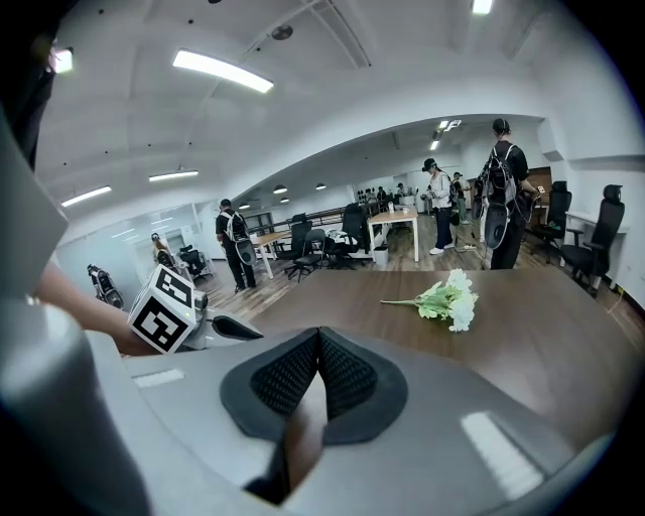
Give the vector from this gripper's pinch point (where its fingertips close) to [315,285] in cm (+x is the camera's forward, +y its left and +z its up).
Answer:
(63.3, 1.5, -10.2)

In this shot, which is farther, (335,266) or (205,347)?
(335,266)

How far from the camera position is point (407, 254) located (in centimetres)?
256.0

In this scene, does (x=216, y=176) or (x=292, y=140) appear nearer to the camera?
(x=292, y=140)

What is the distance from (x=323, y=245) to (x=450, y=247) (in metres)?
2.364

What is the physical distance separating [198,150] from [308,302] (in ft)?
17.310

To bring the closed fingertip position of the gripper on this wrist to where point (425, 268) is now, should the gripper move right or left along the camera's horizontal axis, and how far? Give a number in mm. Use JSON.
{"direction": "right", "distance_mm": 1525}

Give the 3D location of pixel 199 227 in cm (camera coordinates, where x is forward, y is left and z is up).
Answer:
(421.3, 398.7, 88.4)

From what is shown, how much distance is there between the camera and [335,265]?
2712 millimetres

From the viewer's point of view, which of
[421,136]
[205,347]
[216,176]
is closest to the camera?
[205,347]

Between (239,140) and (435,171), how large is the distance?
4738 mm

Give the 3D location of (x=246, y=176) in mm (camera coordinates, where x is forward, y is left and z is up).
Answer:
(3748, 2059, 2152)

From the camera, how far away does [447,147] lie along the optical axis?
3.302 meters

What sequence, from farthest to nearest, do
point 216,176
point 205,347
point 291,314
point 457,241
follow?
point 216,176 → point 457,241 → point 291,314 → point 205,347

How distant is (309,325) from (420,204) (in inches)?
237.76

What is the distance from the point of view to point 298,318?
0.520 m

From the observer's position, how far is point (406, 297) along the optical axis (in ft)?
1.559

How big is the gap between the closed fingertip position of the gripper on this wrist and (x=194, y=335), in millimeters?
200

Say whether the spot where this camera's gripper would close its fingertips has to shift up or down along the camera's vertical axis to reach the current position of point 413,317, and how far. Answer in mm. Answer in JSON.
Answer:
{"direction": "down", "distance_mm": 131}

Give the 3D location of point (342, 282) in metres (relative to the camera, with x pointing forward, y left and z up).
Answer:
(0.707, -0.102, -0.134)

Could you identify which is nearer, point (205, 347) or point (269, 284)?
point (205, 347)

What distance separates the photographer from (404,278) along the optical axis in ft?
1.936

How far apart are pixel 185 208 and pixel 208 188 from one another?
0.963m

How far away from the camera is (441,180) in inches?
78.29

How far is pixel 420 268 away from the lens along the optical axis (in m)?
1.998

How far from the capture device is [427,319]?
356 mm

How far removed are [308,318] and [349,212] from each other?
237.0 centimetres
